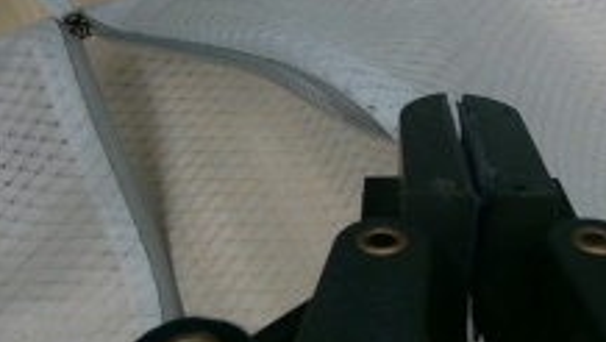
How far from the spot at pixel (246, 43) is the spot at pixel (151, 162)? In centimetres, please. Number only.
6.5
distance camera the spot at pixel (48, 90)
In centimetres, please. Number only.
24.1
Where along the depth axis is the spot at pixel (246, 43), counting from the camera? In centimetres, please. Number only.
22.2
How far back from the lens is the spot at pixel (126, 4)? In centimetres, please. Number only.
27.8
